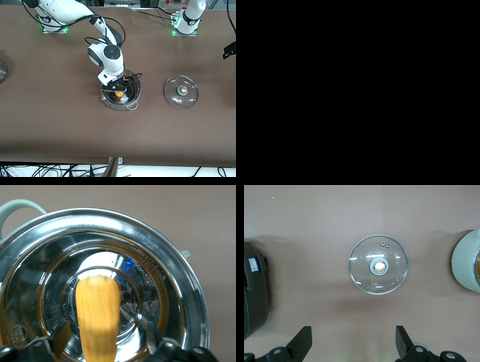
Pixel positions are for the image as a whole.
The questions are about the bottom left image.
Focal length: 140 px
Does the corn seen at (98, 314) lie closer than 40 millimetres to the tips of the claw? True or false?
true
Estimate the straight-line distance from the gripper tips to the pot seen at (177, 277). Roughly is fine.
around 92 millimetres
